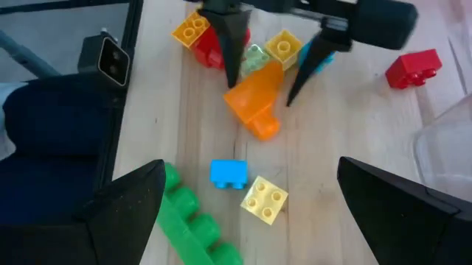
Which half of the frame is the better place to drop a tool that must not touch the red block located at (415, 66), right or left?
Answer: left
If the yellow block located at (264, 199) and the green plastic brick located at (192, 232) traded places, would the green plastic brick located at (192, 232) then be on the right or left of the yellow block located at (264, 199) in the photo?
Answer: right
After mirroring the image horizontally, which of the two has the larger x coordinate, the green plastic brick located at (192, 232) or the red block located at (415, 66)?
Answer: the green plastic brick
